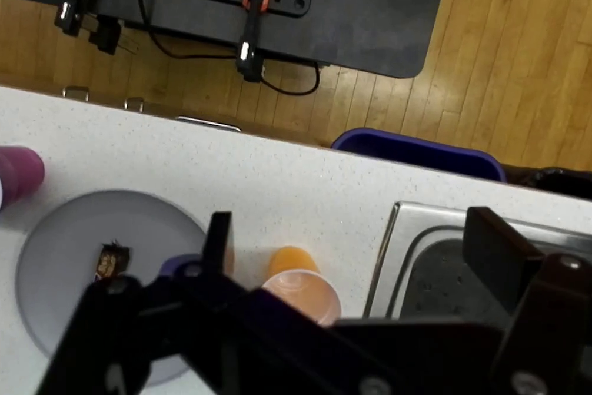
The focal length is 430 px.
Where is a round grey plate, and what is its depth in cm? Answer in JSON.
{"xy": [124, 216], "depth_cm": 53.3}
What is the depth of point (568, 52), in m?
1.339
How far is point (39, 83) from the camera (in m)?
1.350
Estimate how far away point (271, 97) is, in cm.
136.3
